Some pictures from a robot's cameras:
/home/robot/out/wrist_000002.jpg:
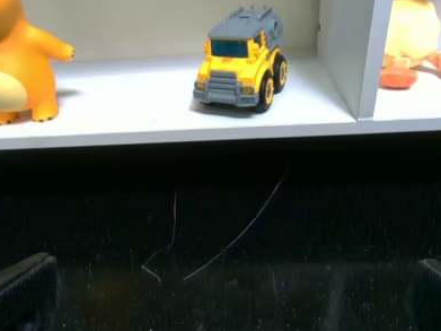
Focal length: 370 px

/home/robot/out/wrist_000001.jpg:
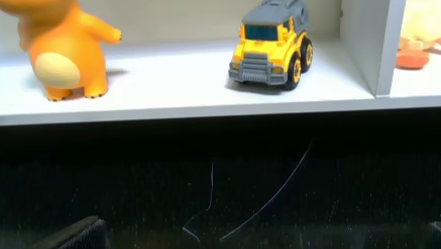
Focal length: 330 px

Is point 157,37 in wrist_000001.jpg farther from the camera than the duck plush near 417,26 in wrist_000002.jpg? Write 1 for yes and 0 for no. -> 1
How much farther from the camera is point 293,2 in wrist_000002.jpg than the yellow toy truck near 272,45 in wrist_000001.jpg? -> 13.3 centimeters
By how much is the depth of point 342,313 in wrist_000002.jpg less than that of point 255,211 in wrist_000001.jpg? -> 5.4 centimeters
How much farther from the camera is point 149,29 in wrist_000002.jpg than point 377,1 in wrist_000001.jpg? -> 17.2 centimeters
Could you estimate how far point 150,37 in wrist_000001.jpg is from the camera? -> 48.2 centimeters
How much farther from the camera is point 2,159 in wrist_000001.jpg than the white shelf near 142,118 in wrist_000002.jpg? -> 13.3 centimeters
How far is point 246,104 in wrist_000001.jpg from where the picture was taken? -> 29.5 centimeters
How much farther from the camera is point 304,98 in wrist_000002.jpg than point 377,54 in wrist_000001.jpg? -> 5.5 centimeters
